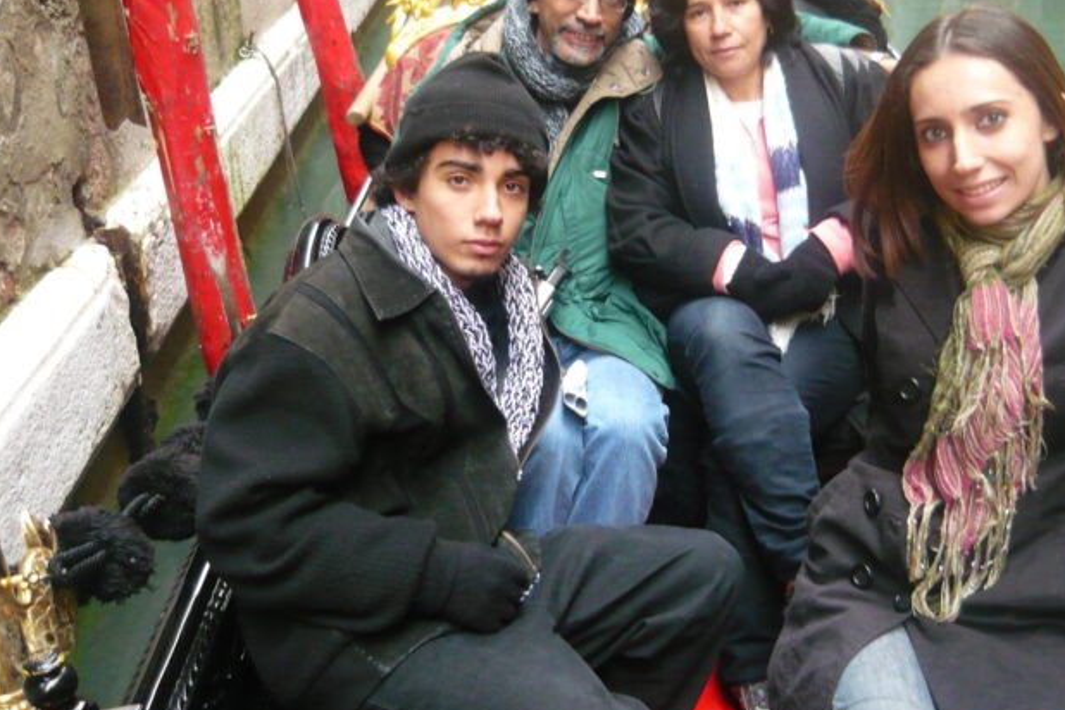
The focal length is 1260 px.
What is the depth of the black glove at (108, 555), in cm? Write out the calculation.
Endpoints: (49, 563), (154, 563)
True size ≈ 9.9 cm
Size in the image = 154 - 49 = 105 px
Distance from the camera = focal length * true size / size in the image = 1260 * 9.9 / 105 = 118.8 cm
